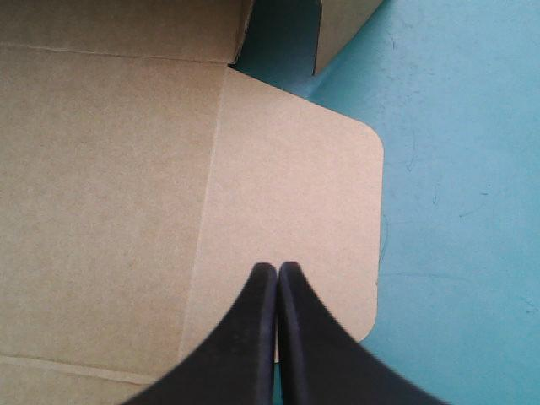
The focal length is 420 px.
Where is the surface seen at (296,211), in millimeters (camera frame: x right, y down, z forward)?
(16, 16, 235)

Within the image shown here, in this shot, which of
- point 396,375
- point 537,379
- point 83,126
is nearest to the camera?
point 396,375

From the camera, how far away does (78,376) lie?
0.213 m

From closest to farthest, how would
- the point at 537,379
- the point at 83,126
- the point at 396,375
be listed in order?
the point at 396,375
the point at 537,379
the point at 83,126

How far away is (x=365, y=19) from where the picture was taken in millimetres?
267

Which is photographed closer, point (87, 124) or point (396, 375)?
point (396, 375)

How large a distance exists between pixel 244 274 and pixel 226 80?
0.119 m

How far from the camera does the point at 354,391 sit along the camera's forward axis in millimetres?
62

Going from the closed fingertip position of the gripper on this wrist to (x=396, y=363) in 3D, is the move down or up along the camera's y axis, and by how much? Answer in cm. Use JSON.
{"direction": "down", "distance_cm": 5.9}

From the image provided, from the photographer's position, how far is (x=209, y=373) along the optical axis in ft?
0.223

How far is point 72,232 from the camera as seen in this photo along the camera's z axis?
0.769ft

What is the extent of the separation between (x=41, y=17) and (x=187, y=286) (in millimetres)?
202

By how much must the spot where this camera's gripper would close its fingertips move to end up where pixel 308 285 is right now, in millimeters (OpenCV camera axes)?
(8, -7, -19)

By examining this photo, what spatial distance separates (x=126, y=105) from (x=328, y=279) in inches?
6.25

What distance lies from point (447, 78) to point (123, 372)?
0.247 m

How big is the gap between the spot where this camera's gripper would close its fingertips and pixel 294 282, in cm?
2.0

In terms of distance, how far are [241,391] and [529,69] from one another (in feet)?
0.900

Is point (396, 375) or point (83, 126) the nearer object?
point (396, 375)

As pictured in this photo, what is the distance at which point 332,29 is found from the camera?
0.771 ft

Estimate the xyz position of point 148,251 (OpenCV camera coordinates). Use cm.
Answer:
(-6.7, 3.8, 23.0)

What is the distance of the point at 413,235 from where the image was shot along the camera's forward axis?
0.754 feet

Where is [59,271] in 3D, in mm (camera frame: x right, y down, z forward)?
(-114, 48, 228)

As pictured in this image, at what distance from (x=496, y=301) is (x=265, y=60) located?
19.0cm

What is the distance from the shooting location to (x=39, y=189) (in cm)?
24.2

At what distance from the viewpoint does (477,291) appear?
8.69 inches

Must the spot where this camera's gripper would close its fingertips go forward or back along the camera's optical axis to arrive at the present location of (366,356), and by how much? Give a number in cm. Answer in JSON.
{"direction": "back", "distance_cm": 4.9}
